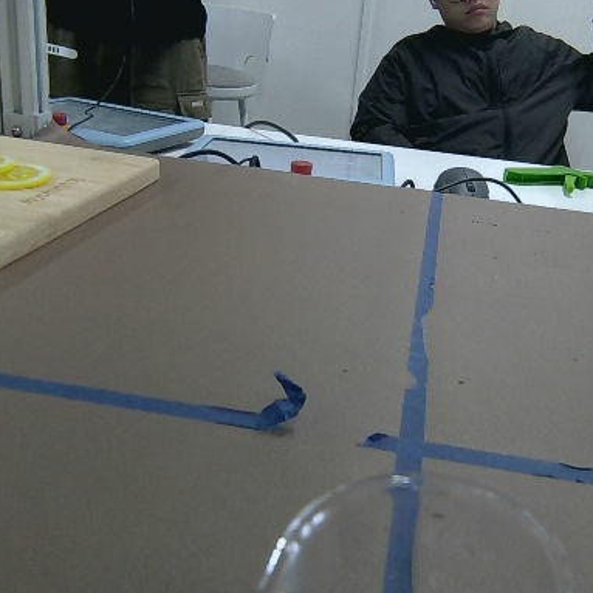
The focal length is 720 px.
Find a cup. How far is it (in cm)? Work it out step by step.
Position in the image: (398, 561)
Edge pixels: (268, 559), (567, 559)
Size in pixels = 567 − 268 = 299 px
Actual size ≈ 9.6 cm
Distance from the camera = focal length × actual size ÷ size in pixels = 720 × 9.6 ÷ 299 = 23.1 cm
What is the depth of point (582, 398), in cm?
33.6
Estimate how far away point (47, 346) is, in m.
0.328
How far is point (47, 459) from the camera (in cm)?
25.6
